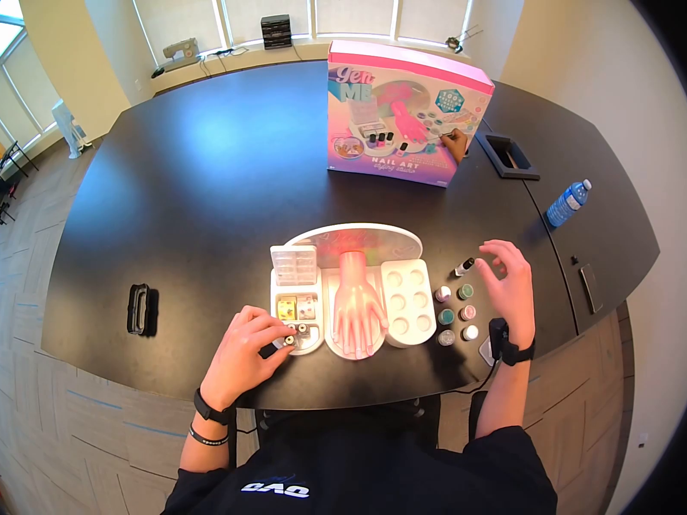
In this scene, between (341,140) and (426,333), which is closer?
(426,333)

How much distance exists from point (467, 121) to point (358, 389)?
1.809 ft

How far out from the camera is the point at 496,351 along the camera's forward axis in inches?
14.90

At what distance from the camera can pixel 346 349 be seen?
1.294ft

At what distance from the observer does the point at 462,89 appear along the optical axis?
373 millimetres

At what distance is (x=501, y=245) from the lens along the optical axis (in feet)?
1.222

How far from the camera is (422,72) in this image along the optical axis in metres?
0.362

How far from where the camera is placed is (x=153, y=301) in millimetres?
447

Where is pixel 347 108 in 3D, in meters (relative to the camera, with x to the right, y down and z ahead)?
(0.015, -0.288, 0.453)

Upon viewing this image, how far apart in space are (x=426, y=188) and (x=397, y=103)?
0.849ft

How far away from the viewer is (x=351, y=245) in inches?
17.72

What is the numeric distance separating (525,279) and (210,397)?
18.61 inches

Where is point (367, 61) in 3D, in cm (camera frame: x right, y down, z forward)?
(5.2, -33.2, 35.9)

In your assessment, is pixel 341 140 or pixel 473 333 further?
pixel 341 140

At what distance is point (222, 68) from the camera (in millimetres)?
1769

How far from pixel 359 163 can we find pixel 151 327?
59.5cm

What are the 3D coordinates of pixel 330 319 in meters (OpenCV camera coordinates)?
(-0.021, 0.106, 0.446)

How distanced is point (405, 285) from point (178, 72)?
2.716 metres

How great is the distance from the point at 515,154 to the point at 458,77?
59.1cm

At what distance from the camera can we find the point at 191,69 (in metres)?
1.678
